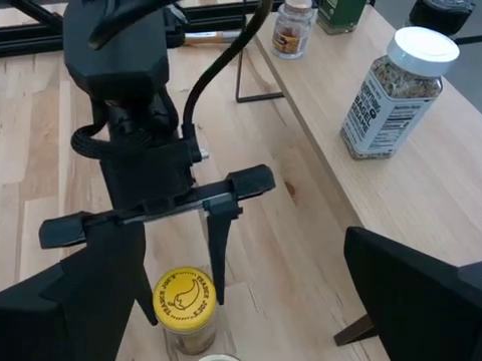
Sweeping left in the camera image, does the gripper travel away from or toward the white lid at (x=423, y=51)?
away from
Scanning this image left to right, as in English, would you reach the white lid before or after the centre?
after
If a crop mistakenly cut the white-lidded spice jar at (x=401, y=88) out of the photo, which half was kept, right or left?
left
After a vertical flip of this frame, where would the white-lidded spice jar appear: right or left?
right
